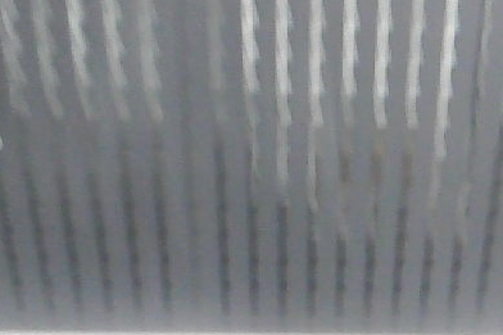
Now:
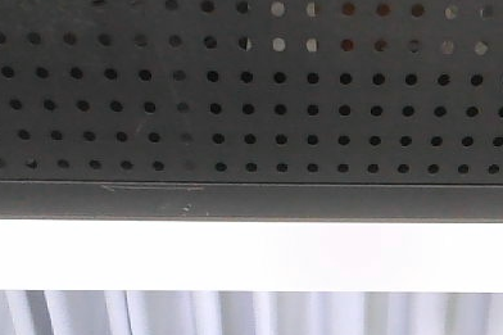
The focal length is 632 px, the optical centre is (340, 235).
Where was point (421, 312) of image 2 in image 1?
out of view
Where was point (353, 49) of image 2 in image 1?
[353, 187]
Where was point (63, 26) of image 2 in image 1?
[90, 169]
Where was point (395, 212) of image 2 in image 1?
[394, 332]
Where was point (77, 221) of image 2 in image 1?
out of view
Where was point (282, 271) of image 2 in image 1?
out of view
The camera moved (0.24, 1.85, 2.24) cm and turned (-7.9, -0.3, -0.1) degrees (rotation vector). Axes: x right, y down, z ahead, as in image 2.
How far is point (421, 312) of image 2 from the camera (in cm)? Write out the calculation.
Same point in image 1: out of view, so can't triangulate
Estimated depth ≈ 102.2 cm
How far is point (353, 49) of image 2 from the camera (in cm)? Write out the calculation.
Same point in image 1: (353, 187)
Lens distortion: small
Corrected for the turn = (353, 187) rotated by (7.9, 0.3, 0.1) degrees = (357, 98)
Parallax in y = 98 - 49 = 49 px
Pixels from centre = 98 - 235 = -137 px
Depth = (focal length · move down - pixels from centre · move ahead) / parallax = (632 · 1.85 - (-137) · 2.24) / 49 = (1169.2 - (-306.88)) / 49 = 1476.08 / 49 = 30.1 cm
